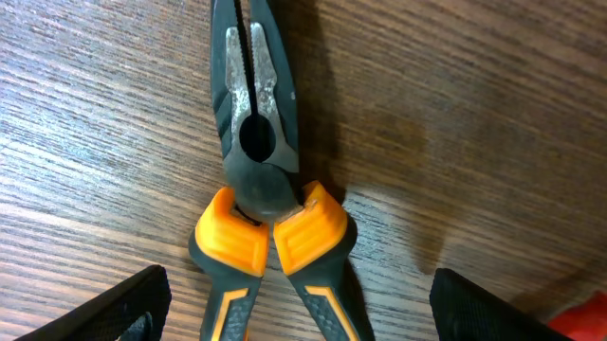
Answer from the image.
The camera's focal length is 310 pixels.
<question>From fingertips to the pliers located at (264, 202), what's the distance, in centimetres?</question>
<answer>3.7 cm</answer>
